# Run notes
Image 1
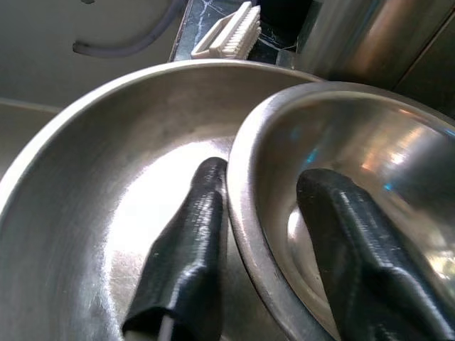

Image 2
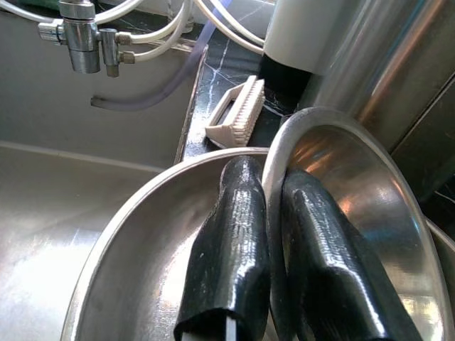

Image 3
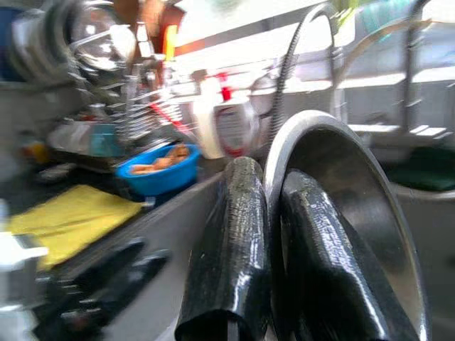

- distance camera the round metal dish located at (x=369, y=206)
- 7 inches
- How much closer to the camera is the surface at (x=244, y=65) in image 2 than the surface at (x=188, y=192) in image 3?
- 9 inches
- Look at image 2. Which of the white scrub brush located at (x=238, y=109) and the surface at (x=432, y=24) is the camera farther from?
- the white scrub brush located at (x=238, y=109)
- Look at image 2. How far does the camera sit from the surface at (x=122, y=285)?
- 5 inches
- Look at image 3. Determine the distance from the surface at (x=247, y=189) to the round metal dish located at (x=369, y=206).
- 5 inches
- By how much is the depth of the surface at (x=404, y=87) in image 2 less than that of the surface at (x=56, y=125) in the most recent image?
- 30 inches
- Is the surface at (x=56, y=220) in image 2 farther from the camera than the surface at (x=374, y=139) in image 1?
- yes
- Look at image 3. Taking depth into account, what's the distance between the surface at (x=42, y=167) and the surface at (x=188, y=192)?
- 26 inches
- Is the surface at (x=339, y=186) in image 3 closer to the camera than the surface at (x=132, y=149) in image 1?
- no
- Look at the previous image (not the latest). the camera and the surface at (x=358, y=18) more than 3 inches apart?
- yes
